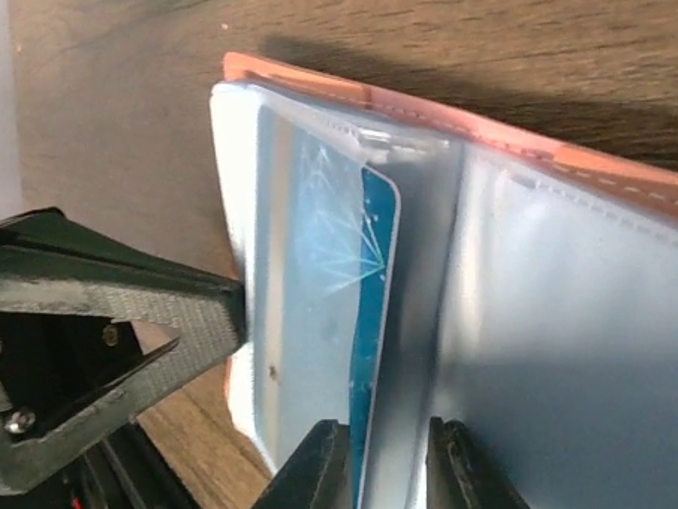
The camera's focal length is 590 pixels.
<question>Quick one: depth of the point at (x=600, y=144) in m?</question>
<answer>Approximately 0.075 m.</answer>
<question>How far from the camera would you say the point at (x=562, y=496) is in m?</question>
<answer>That's 0.077 m.</answer>
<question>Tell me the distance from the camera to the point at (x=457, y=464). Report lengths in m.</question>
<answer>Maybe 0.076 m.</answer>
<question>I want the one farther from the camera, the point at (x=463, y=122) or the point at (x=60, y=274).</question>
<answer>That would be the point at (x=60, y=274).</answer>
